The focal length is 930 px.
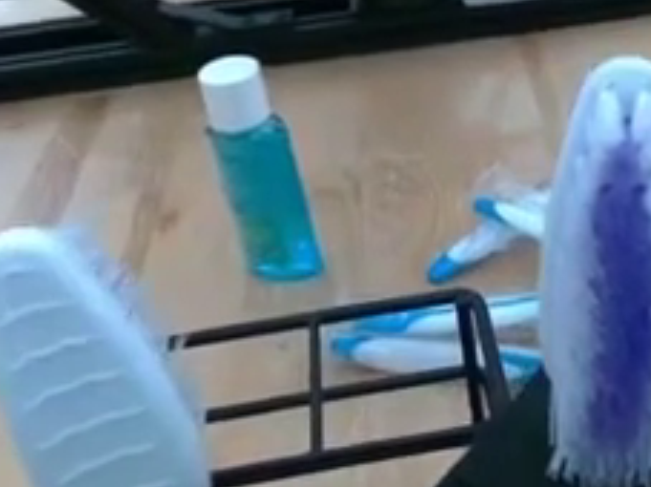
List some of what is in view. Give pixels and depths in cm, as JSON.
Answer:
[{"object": "white toothbrush", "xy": [84, 408], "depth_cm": 13.3}, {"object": "purple-bristled toothbrush", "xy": [618, 279], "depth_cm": 6.7}]

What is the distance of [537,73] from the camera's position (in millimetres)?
485

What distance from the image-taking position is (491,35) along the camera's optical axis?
1.737ft

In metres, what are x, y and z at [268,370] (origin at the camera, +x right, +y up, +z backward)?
(-0.018, -0.045, -0.337)

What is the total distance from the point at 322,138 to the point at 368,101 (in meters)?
0.040

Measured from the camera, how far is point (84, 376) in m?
0.131

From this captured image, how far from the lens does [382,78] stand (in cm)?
51.0

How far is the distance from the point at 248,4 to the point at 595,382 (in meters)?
0.537

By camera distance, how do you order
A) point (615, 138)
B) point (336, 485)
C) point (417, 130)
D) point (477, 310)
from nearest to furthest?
point (615, 138) → point (477, 310) → point (336, 485) → point (417, 130)

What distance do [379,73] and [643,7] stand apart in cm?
16.1

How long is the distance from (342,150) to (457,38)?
0.416 ft

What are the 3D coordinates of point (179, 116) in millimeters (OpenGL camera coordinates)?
(-74, 68, -515)

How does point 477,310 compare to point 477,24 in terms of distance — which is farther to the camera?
point 477,24

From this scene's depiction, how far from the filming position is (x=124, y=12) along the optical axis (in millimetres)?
540

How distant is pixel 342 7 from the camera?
22.08 inches

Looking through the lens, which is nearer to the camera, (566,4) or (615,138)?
(615,138)

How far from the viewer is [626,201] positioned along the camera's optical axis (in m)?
0.066

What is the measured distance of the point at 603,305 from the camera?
68mm
